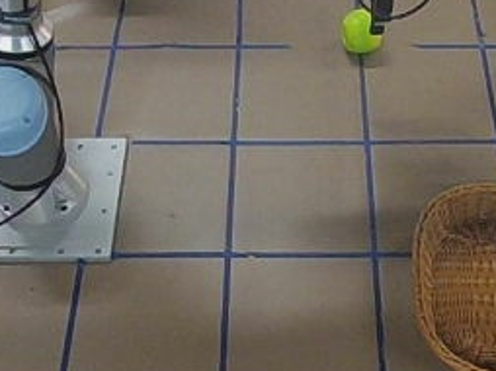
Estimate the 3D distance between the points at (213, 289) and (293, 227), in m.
0.18
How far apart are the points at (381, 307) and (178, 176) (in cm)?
43.0
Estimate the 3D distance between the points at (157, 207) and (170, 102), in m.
0.24
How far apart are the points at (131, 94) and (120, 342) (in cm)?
51.4
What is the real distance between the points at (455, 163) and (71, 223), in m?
0.67
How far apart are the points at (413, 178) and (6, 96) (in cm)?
66.3
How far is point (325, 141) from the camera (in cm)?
130.1
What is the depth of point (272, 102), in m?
1.35
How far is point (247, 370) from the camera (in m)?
1.08
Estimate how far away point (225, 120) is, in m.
1.33
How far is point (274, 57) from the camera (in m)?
1.41
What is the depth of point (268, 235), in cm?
119.9
